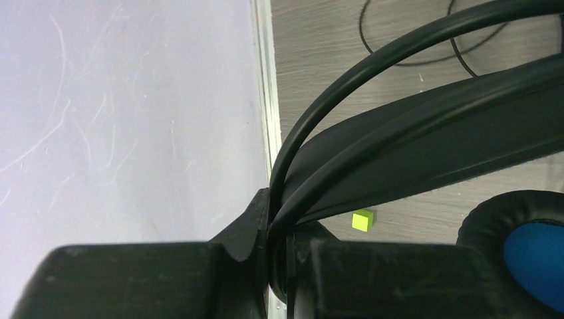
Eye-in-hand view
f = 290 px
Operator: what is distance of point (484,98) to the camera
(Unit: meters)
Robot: I'd say 0.065m.
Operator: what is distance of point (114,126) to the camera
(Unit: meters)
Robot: I'd say 0.390m.
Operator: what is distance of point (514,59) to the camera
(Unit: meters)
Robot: I'd say 0.319m.
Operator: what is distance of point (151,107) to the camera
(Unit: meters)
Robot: I'd say 0.430m.
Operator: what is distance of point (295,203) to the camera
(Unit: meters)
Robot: I'd say 0.085m.
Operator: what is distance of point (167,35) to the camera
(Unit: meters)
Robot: I'd say 0.441m.
